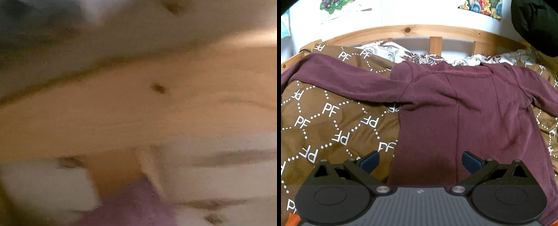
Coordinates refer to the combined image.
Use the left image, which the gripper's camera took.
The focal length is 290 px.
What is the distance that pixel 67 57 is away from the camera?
178mm

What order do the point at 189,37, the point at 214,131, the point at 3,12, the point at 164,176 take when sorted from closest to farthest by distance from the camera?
the point at 3,12 < the point at 214,131 < the point at 189,37 < the point at 164,176

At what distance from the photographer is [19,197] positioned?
24.2cm

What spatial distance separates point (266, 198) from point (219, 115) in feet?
0.287

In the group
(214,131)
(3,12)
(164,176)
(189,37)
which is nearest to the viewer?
(3,12)

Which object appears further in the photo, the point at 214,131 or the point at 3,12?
the point at 214,131

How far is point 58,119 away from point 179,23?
9.8 centimetres

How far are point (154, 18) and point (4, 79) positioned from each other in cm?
10.9

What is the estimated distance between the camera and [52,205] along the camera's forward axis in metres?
0.236

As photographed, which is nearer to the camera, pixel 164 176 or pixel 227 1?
pixel 227 1

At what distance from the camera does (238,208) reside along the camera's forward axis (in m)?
0.198

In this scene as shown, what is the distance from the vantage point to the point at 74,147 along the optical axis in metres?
0.190

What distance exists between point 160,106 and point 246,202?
0.333ft

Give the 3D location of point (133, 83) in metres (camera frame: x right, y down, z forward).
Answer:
(-0.003, -0.016, 0.162)

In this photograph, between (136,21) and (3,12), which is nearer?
(3,12)

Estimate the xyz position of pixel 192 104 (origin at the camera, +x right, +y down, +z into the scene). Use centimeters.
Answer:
(2.9, -0.5, 15.5)

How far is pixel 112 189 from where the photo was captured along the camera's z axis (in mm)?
201

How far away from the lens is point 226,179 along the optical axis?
0.195 m

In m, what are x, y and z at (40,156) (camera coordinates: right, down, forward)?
(-0.073, 0.030, 0.205)

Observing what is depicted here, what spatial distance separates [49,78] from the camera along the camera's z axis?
0.184m

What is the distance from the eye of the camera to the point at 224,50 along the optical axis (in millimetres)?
141

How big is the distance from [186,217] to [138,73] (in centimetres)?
11.7
